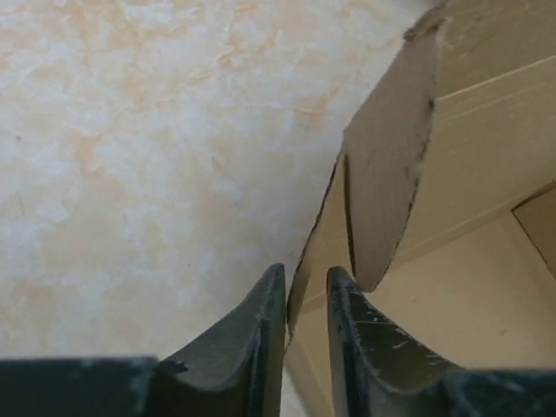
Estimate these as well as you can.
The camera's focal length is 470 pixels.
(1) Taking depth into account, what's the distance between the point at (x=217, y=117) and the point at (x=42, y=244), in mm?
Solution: 170 mm
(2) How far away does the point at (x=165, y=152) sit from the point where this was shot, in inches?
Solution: 15.3 in
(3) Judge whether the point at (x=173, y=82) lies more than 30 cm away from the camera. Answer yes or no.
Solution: yes
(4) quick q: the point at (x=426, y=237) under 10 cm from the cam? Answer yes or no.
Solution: no
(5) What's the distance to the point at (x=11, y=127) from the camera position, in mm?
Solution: 369 mm
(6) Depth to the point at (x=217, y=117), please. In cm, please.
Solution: 41.1 cm
